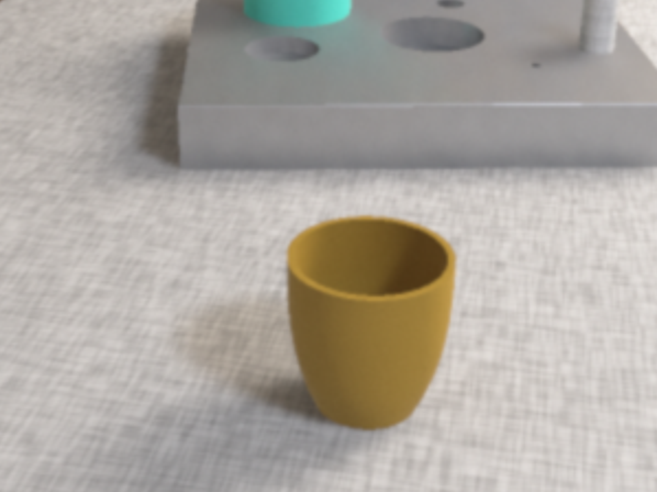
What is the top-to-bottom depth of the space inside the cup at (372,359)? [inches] 1.7 inches
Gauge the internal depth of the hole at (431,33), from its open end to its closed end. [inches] 0.5 inches
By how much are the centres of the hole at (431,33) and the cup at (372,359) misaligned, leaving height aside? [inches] 9.4 inches
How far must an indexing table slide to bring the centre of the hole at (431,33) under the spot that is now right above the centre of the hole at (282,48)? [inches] 2.8 inches
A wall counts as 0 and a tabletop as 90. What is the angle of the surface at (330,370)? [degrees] 9°
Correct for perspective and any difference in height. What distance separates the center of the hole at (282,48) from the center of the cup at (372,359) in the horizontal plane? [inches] 8.6 inches
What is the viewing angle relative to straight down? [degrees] 61°
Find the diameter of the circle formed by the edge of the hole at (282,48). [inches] 1.3 inches
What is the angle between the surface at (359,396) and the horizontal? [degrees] 76°
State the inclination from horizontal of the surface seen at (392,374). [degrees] 81°
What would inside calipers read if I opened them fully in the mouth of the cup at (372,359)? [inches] 1.6 inches
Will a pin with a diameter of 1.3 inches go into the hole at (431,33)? yes
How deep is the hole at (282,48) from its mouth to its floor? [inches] 0.3 inches
